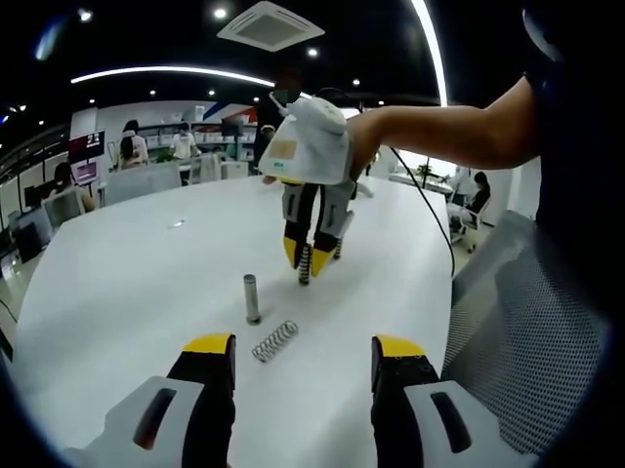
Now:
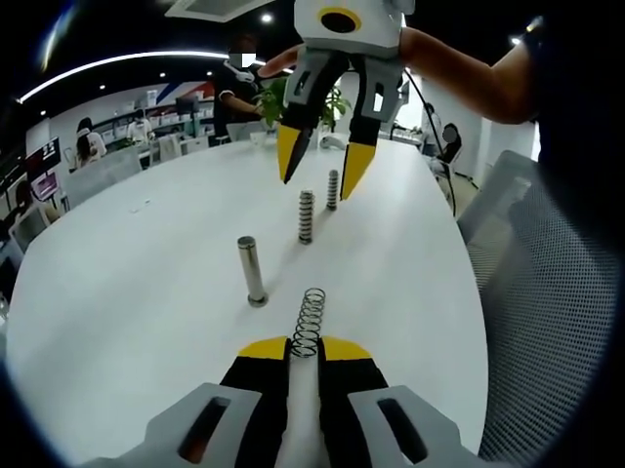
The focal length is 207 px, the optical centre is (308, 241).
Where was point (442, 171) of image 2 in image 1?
[470, 221]
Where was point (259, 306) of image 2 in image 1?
[254, 325]
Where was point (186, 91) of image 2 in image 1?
[232, 112]
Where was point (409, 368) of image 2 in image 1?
[351, 393]
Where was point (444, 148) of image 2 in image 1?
[473, 198]
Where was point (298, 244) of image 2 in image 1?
[297, 283]
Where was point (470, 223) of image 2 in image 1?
[463, 283]
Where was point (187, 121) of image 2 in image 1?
[231, 143]
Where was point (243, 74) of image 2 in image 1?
[286, 110]
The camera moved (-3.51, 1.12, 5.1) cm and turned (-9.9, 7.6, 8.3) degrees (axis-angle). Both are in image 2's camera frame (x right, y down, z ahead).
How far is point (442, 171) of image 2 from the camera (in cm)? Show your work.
In image 1: (470, 221)
Lens distortion: too large to triangulate
Depth: about 231.1 cm
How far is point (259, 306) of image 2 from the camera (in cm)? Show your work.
In image 1: (254, 325)
Lens distortion: too large to triangulate
Depth: about 15.3 cm
